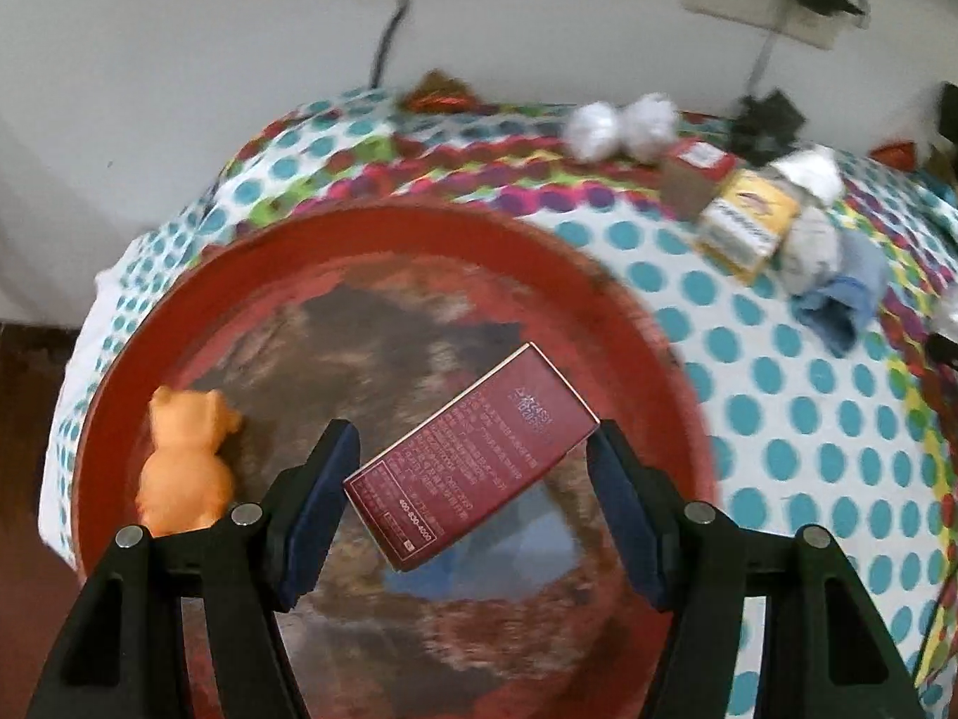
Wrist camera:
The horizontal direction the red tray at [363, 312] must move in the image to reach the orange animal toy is left.
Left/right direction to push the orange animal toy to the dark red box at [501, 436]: right.
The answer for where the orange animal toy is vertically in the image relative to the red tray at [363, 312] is down.
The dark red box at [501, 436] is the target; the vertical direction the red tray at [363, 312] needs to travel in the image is down.
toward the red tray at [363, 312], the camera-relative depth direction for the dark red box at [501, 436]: farther
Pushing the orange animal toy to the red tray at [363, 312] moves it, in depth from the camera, farther
